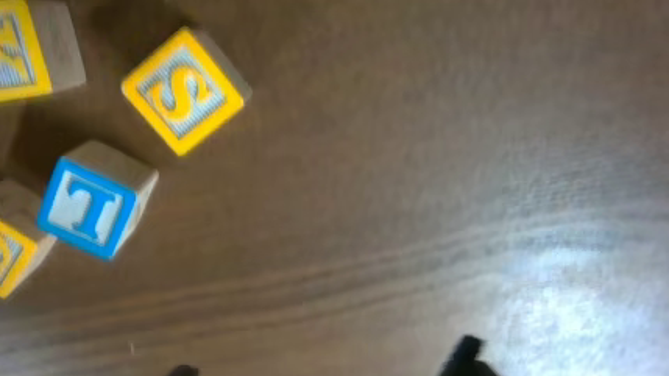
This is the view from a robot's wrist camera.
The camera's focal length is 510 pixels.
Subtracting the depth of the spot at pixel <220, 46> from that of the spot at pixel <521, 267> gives 3.9 cm.
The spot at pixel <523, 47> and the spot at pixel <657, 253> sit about 11.6 cm from each other.
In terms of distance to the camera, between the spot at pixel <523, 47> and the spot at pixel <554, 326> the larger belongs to the spot at pixel <554, 326>.
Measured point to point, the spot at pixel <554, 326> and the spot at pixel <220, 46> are 19.9 cm apart.
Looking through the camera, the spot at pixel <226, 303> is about 23.1 cm away.
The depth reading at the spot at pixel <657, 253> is 23.8 cm.
